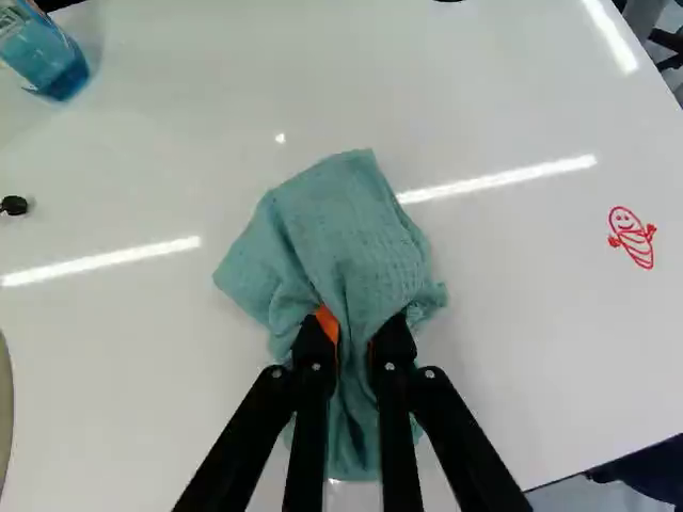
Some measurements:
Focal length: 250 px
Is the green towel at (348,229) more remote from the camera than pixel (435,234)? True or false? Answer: False.
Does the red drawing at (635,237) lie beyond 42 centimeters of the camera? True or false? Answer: False.
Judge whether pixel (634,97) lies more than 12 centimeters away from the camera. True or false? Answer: True.
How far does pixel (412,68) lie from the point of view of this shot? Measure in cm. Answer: 25.8 centimeters from the camera.
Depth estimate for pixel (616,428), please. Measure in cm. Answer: I'd estimate 18.9 centimeters.
